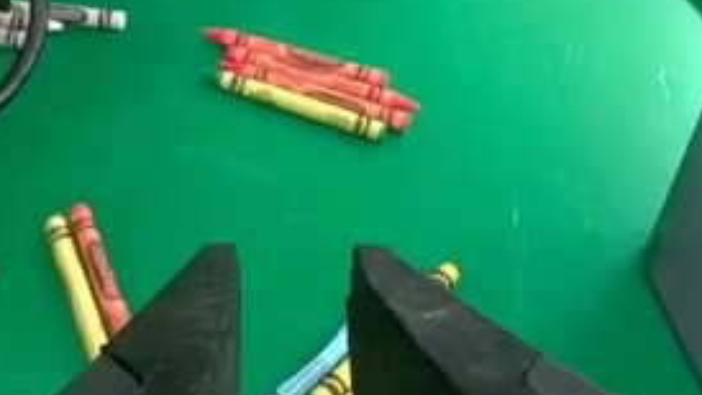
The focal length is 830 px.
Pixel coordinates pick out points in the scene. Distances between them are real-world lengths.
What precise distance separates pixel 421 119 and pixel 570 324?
0.11 meters

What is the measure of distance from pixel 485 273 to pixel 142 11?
213 mm

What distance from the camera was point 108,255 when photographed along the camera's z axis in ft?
1.06

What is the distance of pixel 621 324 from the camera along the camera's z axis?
1.090ft

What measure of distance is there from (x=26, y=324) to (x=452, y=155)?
0.628ft

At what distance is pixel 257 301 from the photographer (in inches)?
12.58

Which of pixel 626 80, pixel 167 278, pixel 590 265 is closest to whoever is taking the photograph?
pixel 167 278

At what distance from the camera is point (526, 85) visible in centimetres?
40.5

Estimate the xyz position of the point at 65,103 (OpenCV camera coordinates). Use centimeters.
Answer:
(-13.2, -4.3, 36.9)

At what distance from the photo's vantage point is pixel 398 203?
35.5 centimetres

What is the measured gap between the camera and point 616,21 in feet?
1.44

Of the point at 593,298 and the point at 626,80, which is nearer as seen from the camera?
the point at 593,298

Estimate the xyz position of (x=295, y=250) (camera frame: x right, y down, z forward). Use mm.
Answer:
(-23, 21, 335)

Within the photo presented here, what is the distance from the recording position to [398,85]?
39.7 cm

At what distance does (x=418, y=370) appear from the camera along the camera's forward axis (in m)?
0.08

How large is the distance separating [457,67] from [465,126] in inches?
1.49

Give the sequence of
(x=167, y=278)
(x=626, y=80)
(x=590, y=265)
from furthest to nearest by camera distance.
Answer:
(x=626, y=80)
(x=590, y=265)
(x=167, y=278)

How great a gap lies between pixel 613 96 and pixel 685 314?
0.12m

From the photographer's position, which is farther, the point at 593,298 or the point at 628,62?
the point at 628,62

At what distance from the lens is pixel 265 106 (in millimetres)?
380

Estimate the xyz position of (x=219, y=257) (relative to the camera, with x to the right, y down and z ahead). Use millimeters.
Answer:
(-16, 7, 101)

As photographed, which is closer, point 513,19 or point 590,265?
point 590,265

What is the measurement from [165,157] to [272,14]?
0.11m
